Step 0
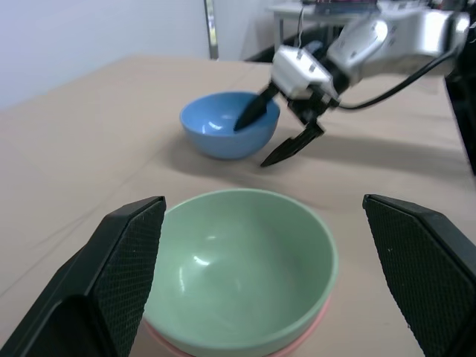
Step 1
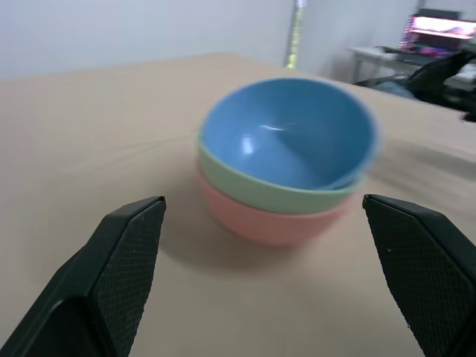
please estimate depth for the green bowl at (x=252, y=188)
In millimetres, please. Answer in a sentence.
In camera coordinates, the green bowl at (x=252, y=188) has a depth of 189 millimeters.
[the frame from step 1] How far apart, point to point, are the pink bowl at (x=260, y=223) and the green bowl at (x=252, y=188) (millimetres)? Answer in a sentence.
The distance separating the pink bowl at (x=260, y=223) and the green bowl at (x=252, y=188) is roughly 30 millimeters.
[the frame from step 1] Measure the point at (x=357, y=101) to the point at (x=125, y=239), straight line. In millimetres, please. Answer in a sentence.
The distance separating the point at (x=357, y=101) and the point at (x=125, y=239) is roughly 223 millimeters.
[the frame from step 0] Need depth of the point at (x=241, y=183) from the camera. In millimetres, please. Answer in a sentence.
From the lens, the point at (x=241, y=183) is about 350 millimeters away.
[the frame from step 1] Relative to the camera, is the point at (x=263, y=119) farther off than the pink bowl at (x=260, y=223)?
yes
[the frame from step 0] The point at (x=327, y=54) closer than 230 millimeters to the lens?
no
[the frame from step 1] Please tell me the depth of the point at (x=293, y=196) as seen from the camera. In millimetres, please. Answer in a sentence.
The distance between the lens and the point at (x=293, y=196) is 183 millimeters.
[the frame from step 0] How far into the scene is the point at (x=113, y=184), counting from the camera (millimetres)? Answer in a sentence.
In camera coordinates, the point at (x=113, y=184) has a depth of 372 millimeters.
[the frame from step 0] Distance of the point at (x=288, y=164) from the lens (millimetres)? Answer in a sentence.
The estimated depth of the point at (x=288, y=164) from the camera is 367 millimeters.
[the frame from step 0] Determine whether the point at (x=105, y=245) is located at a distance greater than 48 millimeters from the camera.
yes
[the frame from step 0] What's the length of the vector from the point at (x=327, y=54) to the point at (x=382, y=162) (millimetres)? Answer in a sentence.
The actual distance between the point at (x=327, y=54) and the point at (x=382, y=162) is close to 146 millimeters.
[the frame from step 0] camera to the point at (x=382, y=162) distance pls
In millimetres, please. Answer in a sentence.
Along the camera's viewing axis, the point at (x=382, y=162) is 358 millimeters out.
